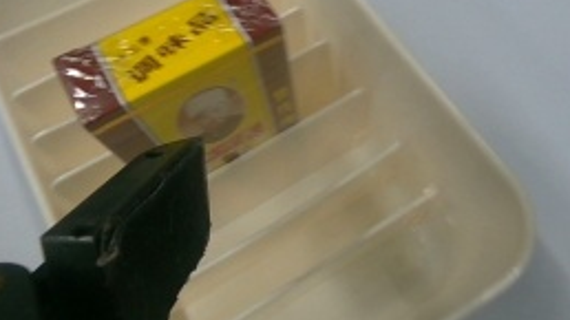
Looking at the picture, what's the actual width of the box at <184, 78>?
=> Probably around 5.7 cm.
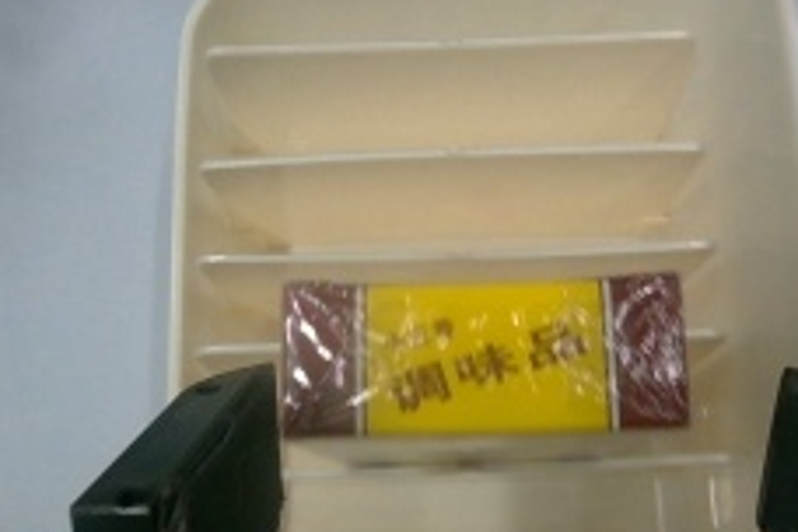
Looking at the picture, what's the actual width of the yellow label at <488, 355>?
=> Probably around 2.1 cm.
